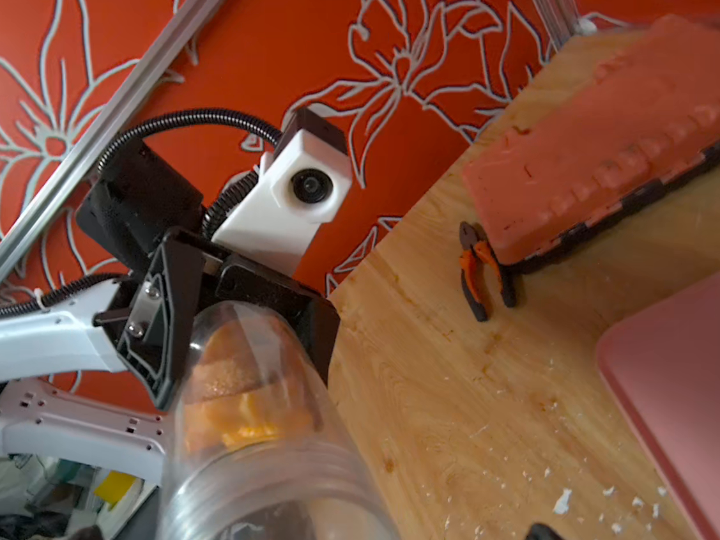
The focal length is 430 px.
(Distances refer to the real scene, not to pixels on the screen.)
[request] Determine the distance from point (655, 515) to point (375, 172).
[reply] Approximately 0.585 m.
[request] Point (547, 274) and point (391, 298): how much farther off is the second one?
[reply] Approximately 0.152 m.
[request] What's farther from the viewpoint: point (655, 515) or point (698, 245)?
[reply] Point (698, 245).
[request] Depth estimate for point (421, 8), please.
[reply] Approximately 0.704 m.
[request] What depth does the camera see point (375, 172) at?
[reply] Approximately 0.768 m.
